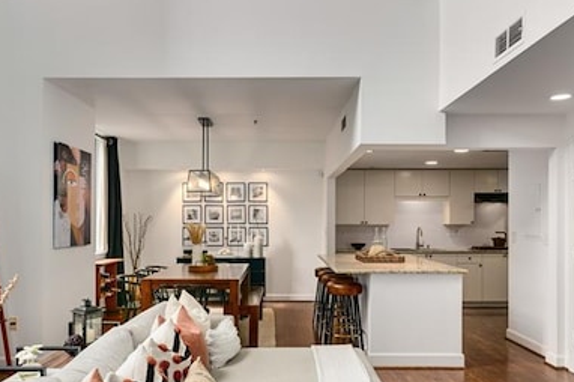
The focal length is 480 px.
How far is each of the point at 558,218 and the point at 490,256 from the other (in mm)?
3292

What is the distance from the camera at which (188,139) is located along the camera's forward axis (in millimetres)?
7998

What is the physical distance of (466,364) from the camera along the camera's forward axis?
177 inches

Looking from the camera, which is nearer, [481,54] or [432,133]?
[481,54]

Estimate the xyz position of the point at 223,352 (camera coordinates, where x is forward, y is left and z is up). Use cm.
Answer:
(292, 40, -100)

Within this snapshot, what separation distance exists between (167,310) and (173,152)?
563 cm

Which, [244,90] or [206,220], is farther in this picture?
[206,220]

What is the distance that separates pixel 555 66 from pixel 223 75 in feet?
8.38

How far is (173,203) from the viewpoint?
861cm

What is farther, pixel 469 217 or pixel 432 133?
pixel 469 217

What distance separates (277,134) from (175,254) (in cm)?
290

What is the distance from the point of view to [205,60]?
14.2 ft

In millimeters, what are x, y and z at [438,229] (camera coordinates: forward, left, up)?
(8572, -2656, -691)

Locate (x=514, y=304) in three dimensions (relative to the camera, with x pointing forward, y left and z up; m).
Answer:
(5.47, -2.58, -1.30)

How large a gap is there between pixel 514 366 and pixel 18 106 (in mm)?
5109

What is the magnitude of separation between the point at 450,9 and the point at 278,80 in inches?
60.4

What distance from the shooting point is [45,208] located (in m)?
4.31

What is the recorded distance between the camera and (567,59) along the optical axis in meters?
3.09

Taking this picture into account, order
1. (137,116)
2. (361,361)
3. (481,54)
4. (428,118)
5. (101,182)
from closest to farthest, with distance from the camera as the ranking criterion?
(361,361) → (481,54) → (428,118) → (137,116) → (101,182)

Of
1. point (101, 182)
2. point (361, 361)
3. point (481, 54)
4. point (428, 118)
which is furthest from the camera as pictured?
point (101, 182)

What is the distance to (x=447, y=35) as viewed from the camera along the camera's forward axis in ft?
13.8

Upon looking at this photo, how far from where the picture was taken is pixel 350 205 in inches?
329

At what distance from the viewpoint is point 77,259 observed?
4.82 m
